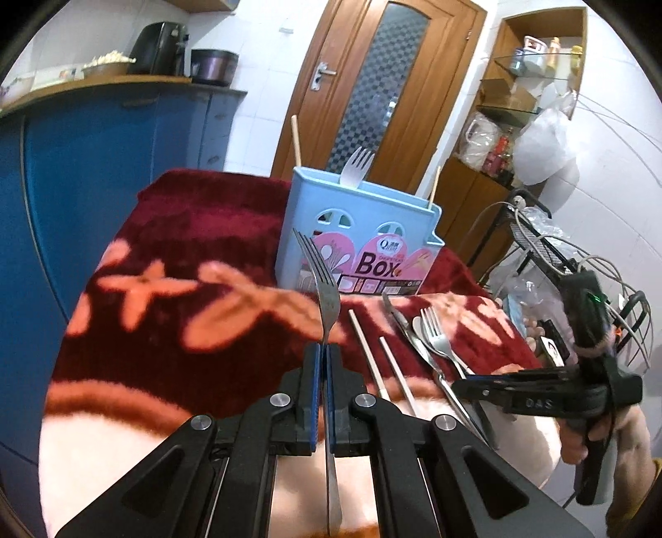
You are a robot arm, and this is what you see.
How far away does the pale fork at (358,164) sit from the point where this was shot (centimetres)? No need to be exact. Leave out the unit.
26
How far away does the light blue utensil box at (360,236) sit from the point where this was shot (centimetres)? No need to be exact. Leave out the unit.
24
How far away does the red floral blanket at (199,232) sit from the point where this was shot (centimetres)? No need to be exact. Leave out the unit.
28
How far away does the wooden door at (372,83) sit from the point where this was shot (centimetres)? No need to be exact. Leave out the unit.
105
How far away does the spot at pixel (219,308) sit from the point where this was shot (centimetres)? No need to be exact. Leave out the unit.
20
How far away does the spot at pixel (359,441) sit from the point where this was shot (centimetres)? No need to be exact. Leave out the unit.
6
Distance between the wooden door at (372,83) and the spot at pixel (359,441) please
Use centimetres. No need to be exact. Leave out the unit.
151
